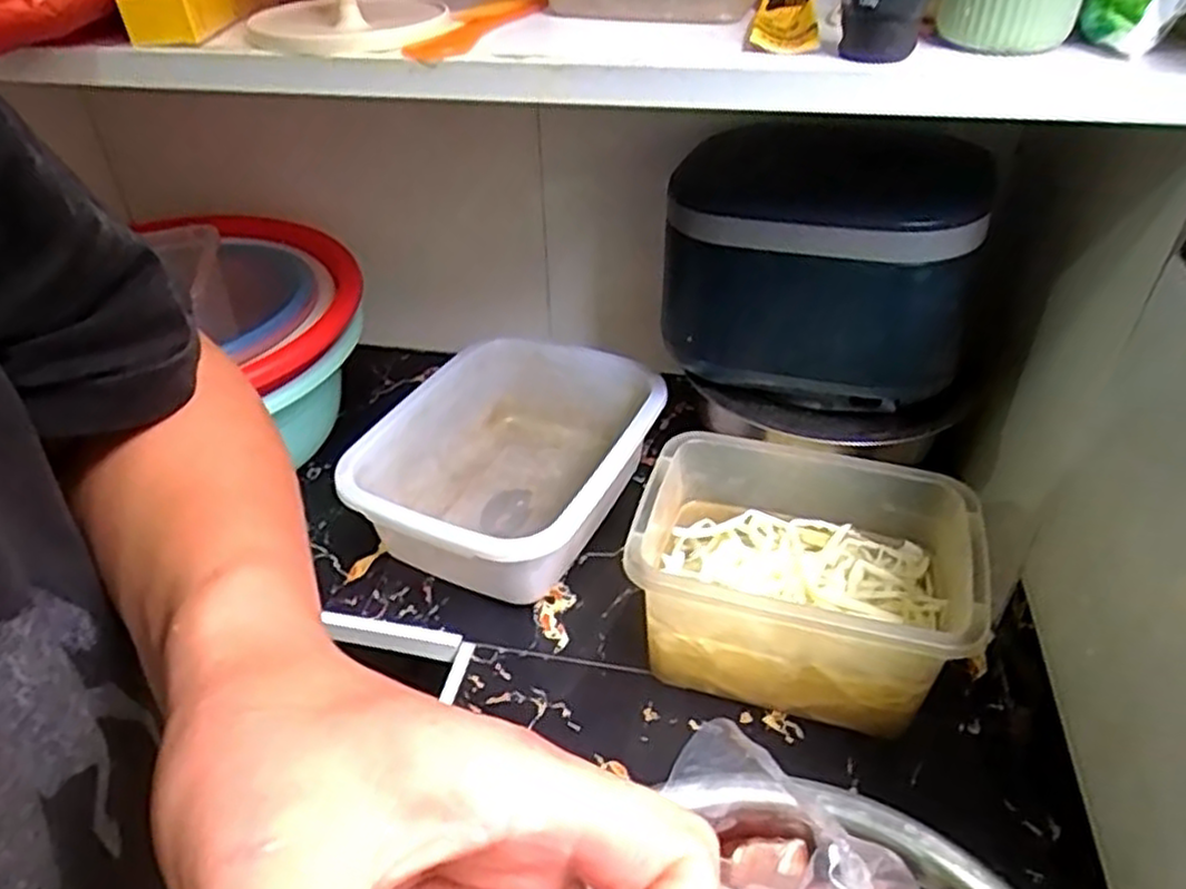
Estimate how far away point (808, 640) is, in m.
0.574
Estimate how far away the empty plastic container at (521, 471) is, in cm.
84.1
